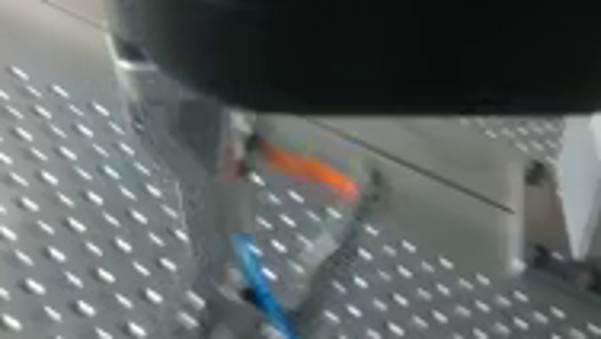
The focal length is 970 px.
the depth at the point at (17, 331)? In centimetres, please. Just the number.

34.6

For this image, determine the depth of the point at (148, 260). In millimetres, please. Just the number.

395

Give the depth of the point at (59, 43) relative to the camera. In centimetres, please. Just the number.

49.0

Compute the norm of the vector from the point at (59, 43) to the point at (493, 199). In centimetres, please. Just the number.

24.2

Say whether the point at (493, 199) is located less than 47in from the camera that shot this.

yes

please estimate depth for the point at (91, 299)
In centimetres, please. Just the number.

37.0

